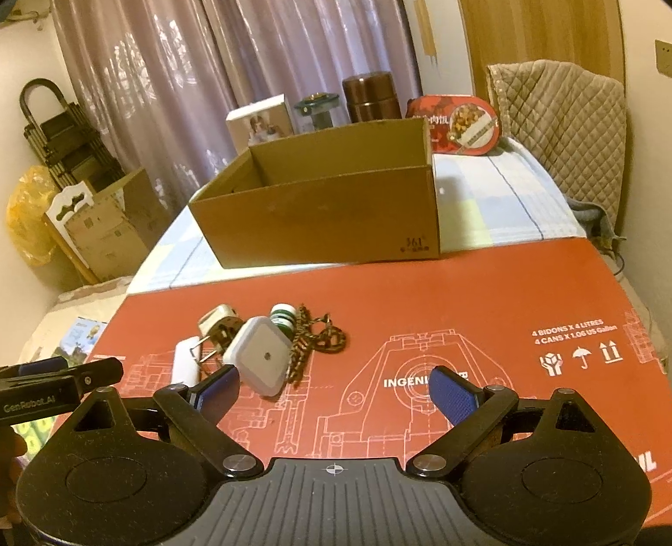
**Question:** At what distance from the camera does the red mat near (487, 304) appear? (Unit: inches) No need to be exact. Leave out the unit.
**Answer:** 13

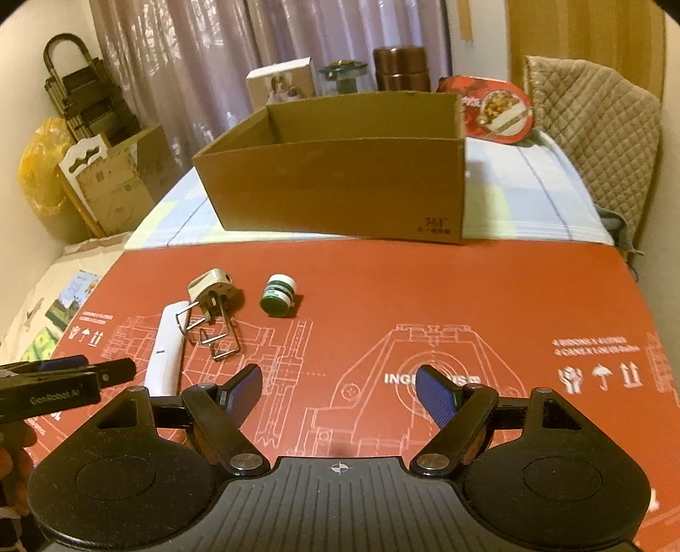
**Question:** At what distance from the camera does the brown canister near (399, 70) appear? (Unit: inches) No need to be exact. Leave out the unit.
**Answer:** 19

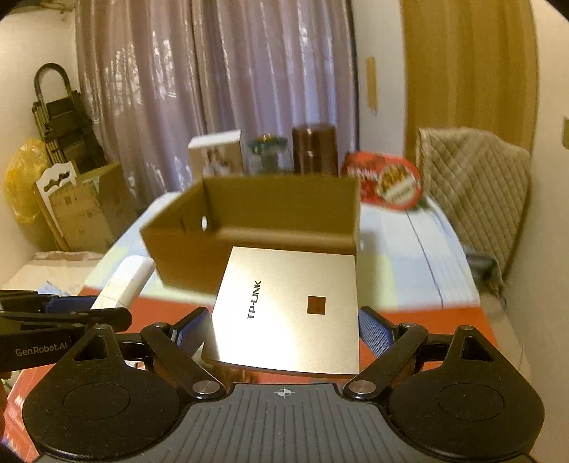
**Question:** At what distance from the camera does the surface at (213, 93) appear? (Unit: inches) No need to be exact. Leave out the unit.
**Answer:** 50

